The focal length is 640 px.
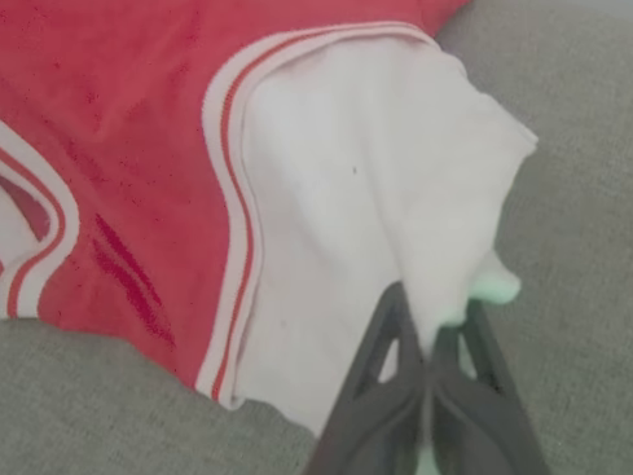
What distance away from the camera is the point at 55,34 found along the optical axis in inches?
10.35

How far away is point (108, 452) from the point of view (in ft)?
0.729

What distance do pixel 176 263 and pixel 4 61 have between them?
4.46 inches

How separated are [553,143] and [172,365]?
0.172m

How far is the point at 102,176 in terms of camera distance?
0.233 metres

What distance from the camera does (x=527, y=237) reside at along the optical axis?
24.2 cm

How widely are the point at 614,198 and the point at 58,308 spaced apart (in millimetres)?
208

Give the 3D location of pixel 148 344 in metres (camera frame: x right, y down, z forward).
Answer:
(-0.053, 0.034, 0.223)

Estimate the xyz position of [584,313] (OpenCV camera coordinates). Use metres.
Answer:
(0.096, 0.028, 0.225)

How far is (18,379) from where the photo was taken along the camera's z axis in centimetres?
23.4

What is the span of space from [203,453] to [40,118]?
0.130m

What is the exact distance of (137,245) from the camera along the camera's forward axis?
8.64 inches

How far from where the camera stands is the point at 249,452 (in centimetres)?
21.6

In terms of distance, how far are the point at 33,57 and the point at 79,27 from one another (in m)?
0.021

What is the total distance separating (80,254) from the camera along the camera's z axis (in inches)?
8.96

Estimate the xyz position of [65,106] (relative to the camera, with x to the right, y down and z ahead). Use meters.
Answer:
(-0.089, -0.047, 0.244)

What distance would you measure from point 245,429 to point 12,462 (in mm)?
74

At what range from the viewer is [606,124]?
267 mm
